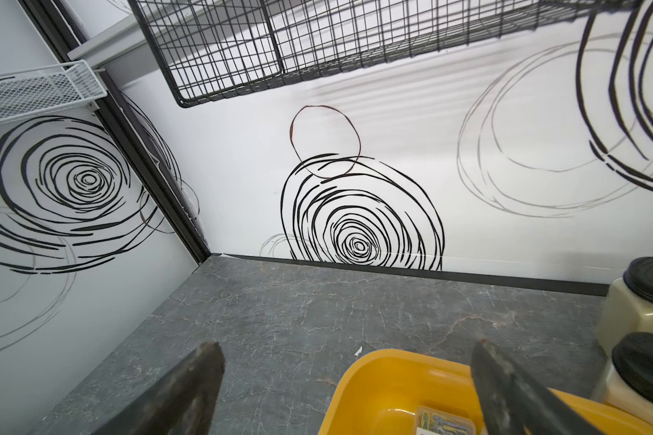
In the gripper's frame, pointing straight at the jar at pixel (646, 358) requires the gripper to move down.
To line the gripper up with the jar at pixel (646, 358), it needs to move 0.194 m right.
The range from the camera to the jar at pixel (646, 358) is 0.165 m.
